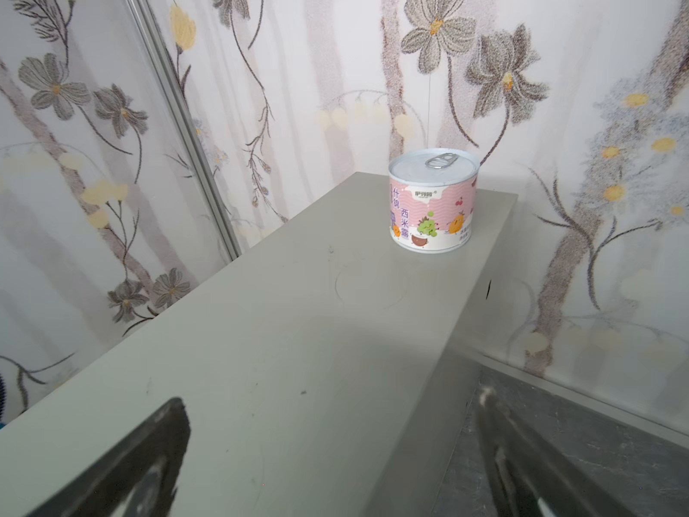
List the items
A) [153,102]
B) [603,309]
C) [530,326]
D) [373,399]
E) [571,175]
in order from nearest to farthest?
[373,399] → [571,175] → [603,309] → [530,326] → [153,102]

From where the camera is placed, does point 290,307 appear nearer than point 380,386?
No

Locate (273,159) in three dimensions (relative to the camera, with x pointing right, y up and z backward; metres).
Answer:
(-0.161, 0.209, -0.642)

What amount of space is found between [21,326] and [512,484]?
0.837m

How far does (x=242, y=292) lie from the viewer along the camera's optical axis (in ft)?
0.833

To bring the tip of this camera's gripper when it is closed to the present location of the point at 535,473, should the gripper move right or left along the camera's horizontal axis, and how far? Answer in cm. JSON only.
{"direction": "right", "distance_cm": 4.9}

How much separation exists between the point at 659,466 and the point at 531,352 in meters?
0.186

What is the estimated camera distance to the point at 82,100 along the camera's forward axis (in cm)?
54.6

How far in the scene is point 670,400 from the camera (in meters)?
0.461

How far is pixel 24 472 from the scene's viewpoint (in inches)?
6.25

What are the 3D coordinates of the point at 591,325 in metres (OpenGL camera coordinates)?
(0.376, -0.095, -0.468)

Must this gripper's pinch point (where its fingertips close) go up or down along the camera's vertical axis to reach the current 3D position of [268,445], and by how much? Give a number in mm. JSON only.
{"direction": "down", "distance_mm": 46}

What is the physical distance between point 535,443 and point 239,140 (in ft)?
2.374

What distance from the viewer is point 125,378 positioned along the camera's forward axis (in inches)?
7.83

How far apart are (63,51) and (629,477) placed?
1.109 meters

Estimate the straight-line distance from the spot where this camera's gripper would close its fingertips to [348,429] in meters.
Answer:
0.075

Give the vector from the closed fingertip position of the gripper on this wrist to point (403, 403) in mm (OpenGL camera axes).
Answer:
(38, -28, -70)

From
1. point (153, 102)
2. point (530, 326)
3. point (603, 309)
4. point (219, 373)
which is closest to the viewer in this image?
point (219, 373)

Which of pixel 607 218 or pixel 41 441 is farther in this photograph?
pixel 607 218

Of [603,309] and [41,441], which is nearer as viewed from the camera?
[41,441]

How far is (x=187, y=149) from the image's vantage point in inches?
28.79

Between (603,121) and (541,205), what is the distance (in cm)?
11.2

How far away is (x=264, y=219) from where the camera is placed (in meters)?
0.776

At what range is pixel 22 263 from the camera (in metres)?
0.532

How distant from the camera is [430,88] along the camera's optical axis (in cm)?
41.1

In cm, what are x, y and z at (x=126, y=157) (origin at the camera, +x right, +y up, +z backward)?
(-49.6, 21.5, -63.2)

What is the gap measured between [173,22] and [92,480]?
0.776 m
